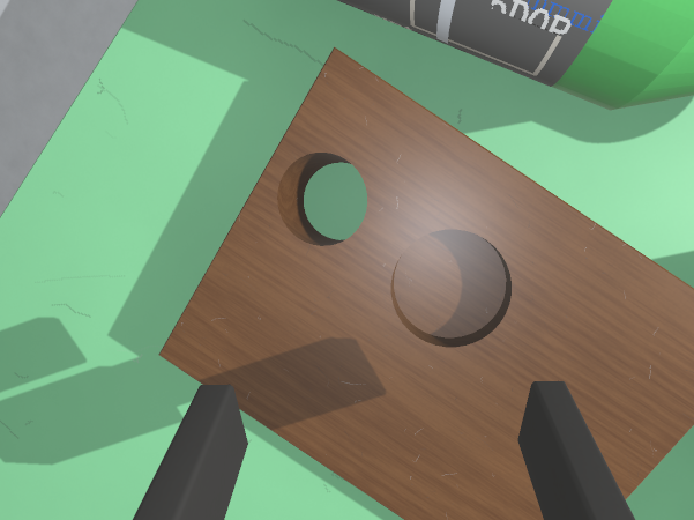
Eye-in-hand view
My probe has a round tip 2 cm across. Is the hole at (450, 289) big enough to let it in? Yes
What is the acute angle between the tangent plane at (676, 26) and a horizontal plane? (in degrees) 49
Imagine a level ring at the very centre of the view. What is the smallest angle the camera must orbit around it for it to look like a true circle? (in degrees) 13
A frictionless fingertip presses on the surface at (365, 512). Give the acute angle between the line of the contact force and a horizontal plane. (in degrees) 90
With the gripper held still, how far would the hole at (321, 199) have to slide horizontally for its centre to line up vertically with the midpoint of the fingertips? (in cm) 5
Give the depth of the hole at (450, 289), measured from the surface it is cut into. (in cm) 1
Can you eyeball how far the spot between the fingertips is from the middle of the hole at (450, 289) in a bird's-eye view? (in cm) 3
